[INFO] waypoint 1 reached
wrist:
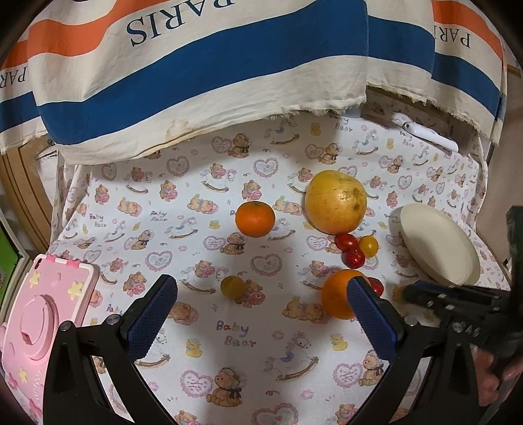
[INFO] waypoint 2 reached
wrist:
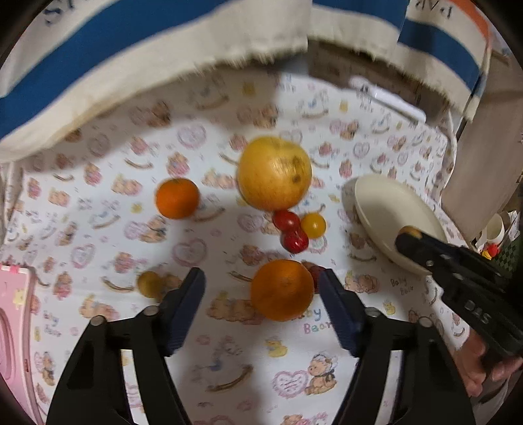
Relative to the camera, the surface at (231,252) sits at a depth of 196 mm.
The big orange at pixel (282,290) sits 136 mm from the camera.
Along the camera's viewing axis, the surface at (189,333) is 135 mm out.
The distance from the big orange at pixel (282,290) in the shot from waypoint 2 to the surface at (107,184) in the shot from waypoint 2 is 263 mm.
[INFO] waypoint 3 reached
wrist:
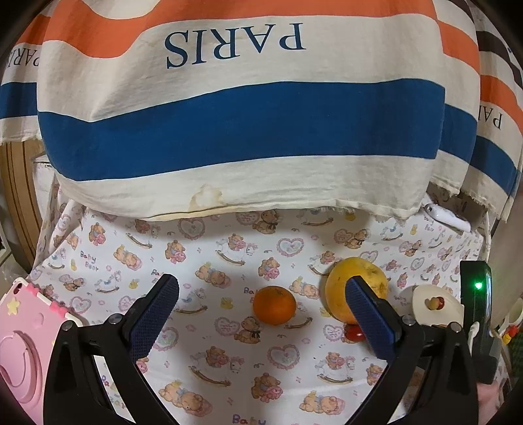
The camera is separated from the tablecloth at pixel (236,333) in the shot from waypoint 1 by 162 mm.
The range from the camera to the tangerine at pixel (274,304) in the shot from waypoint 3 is 205 mm.
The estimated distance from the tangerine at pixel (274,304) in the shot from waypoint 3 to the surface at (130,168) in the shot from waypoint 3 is 202 mm.
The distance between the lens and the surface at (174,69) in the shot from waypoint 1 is 155 mm.
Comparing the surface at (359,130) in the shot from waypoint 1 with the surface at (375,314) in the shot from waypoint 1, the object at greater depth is the surface at (359,130) in the shot from waypoint 1.
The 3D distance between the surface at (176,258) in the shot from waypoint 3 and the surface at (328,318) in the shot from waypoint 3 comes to 225 mm.
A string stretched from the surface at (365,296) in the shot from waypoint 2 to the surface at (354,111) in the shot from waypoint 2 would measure 244 mm.
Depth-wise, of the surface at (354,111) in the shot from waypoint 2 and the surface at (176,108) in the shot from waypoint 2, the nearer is the surface at (176,108) in the shot from waypoint 2.
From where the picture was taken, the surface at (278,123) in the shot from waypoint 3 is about 148 mm away.
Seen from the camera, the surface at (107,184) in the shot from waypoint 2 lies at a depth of 218 mm.
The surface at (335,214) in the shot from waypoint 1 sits 232 mm from the camera.
